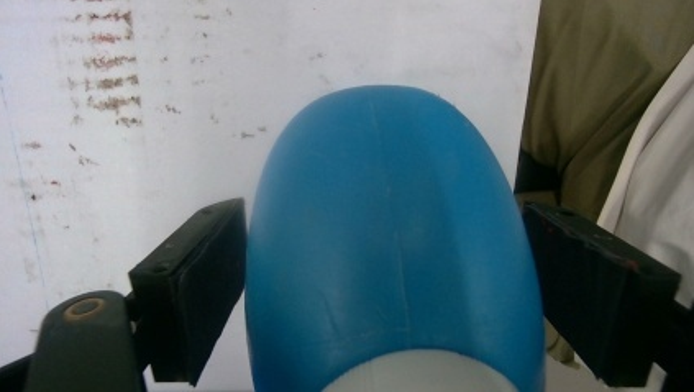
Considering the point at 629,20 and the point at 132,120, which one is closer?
the point at 132,120

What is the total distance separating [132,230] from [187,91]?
95 millimetres

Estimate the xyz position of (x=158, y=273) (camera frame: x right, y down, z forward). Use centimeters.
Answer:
(-3.6, 1.5, 6.7)

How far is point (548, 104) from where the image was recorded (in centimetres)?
31.7

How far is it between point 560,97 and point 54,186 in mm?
385

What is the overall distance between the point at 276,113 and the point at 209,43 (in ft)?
0.173

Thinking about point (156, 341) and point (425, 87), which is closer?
point (156, 341)

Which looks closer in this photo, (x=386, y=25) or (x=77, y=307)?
(x=77, y=307)

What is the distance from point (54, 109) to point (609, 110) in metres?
0.402

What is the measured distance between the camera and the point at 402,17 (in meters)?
0.198

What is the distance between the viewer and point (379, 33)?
20.0 cm

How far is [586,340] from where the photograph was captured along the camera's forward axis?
3.00 inches

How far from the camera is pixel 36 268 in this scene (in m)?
0.227

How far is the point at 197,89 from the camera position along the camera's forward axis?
20.3 centimetres

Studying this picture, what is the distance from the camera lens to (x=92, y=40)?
0.641ft

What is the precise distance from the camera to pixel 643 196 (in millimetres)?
276

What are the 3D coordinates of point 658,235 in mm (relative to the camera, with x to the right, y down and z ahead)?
(236, 30, 268)
